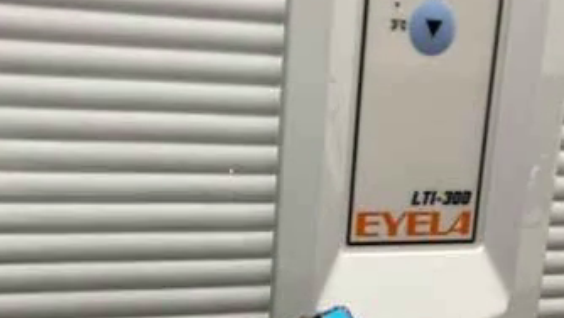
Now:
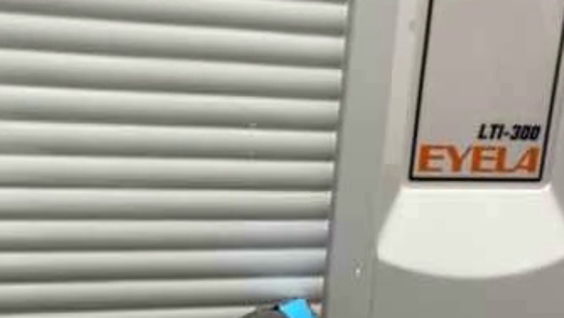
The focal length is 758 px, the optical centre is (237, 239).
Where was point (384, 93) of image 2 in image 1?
[319, 167]
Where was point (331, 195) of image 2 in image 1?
[272, 261]
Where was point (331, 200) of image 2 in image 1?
[273, 265]
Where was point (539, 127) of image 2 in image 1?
[470, 192]
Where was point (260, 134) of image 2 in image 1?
[203, 207]
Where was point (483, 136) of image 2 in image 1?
[417, 202]
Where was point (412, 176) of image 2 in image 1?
[350, 241]
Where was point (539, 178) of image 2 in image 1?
[472, 240]
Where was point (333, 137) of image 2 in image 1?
[272, 209]
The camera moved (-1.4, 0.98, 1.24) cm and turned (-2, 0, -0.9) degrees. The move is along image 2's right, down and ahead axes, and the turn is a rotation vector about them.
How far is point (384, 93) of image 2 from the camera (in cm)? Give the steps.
Same point in image 1: (319, 167)
Lens distortion: small
With the camera's turn undone = (319, 167) rotated by (2, 0, 0.9) degrees = (321, 142)
Disparity in x = 321 - 384 = -63 px
Pixels from centre = 321 - 237 = 84 px
Depth = (focal length * move right - pixels from centre * move ahead) / disparity = (758 * (-1.4) - 84 * 1.24) / (-63) = (-1061.2 - 104.16) / (-63) = -1165.36 / (-63) = 18.5 cm
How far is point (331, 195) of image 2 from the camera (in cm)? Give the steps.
Same point in image 1: (272, 261)
Lens distortion: small
With the camera's turn undone = (272, 261) rotated by (2, 0, 0.9) degrees = (272, 235)
Disparity in x = 272 - 331 = -59 px
Pixels from centre = 272 - 237 = 35 px
Depth = (focal length * move right - pixels from centre * move ahead) / disparity = (758 * (-1.4) - 35 * 1.24) / (-59) = (-1061.2 - 43.4) / (-59) = -1104.6 / (-59) = 18.7 cm
